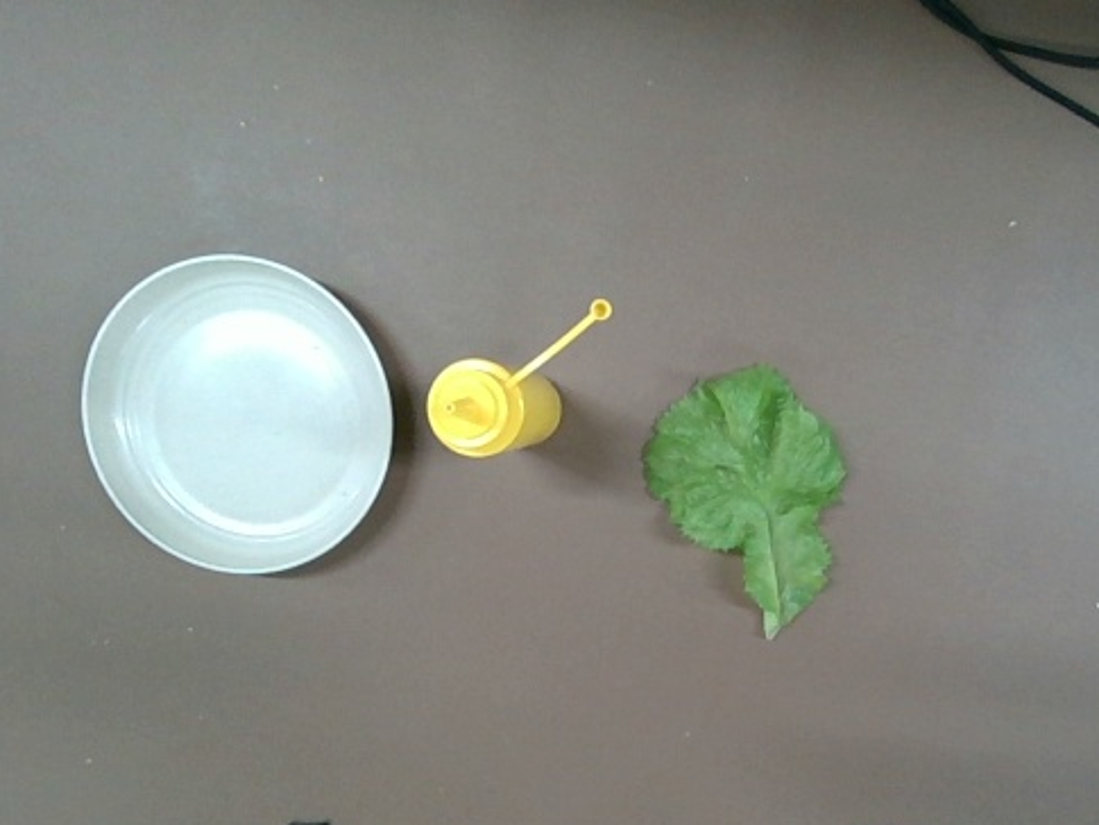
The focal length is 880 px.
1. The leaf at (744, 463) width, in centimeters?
13.9 cm
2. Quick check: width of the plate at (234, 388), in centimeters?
19.7 cm
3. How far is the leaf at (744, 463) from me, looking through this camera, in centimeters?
54.4 cm
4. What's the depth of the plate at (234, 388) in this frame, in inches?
22.1 in
